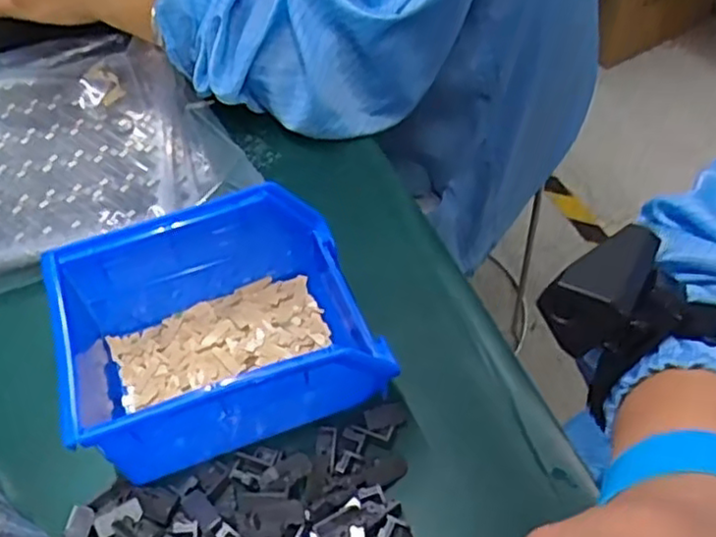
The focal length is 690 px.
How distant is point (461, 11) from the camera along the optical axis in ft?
1.417

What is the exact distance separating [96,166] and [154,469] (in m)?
0.215

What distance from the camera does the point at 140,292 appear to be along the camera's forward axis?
35.8 centimetres

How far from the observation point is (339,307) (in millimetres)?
360

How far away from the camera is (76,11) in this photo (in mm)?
490

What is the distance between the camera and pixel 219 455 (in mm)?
322

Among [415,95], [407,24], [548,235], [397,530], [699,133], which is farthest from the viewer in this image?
[699,133]

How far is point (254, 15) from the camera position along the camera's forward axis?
434 millimetres

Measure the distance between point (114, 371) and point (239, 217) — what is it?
4.16 inches

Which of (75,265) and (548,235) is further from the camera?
(548,235)

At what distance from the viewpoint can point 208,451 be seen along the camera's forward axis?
0.326 m

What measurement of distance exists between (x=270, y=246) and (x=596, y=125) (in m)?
1.394

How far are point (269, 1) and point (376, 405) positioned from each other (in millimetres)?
260

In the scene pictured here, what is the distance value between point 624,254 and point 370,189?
0.182 m

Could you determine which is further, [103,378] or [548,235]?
[548,235]

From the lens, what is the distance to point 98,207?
1.360ft

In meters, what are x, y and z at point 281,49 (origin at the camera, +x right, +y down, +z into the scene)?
(-0.049, -0.138, 0.433)

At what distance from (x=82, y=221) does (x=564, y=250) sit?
122.7 centimetres

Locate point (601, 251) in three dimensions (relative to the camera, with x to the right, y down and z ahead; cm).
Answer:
(10.8, -0.7, 31.2)

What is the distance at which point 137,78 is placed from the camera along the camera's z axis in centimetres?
48.8

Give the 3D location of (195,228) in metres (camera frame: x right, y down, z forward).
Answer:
(-0.081, -0.020, 0.341)

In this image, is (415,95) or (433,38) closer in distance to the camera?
(433,38)

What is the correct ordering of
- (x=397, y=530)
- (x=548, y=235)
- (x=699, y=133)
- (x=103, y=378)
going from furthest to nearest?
1. (x=699, y=133)
2. (x=548, y=235)
3. (x=103, y=378)
4. (x=397, y=530)
